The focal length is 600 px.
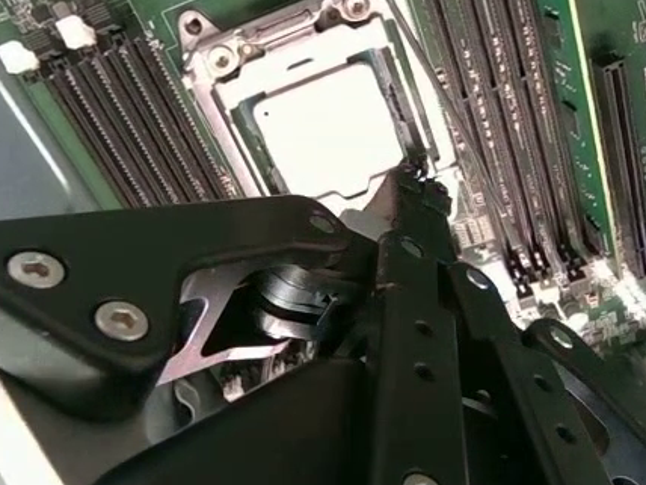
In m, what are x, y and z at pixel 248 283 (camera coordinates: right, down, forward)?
(-0.014, 0.007, 0.111)

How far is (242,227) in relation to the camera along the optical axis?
4.10 inches

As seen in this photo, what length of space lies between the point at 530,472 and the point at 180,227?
0.063 metres

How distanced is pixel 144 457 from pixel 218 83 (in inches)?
5.93

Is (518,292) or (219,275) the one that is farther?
(518,292)

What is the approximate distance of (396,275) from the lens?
10.9 cm

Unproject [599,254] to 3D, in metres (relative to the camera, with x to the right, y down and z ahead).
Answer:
(0.102, 0.004, 0.213)

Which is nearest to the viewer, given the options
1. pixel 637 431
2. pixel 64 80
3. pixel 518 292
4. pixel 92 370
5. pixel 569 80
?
pixel 92 370

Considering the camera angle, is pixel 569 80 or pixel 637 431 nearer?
pixel 637 431

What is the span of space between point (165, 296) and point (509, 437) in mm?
52

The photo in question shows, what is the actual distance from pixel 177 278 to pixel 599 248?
173 mm

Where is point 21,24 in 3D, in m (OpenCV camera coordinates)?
(-0.096, -0.069, 0.195)

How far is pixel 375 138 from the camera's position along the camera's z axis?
20.2 cm

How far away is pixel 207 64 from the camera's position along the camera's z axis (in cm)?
19.3

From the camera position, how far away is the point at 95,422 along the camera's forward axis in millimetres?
74

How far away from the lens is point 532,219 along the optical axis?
0.725 ft

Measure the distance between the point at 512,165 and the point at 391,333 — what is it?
5.58 inches

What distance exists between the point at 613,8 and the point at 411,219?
11.4 cm

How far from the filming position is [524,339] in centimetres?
11.5

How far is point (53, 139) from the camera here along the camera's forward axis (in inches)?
8.38

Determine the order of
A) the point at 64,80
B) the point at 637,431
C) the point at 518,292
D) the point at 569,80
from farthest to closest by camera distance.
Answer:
the point at 518,292
the point at 64,80
the point at 569,80
the point at 637,431

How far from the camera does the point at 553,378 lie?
9.4cm
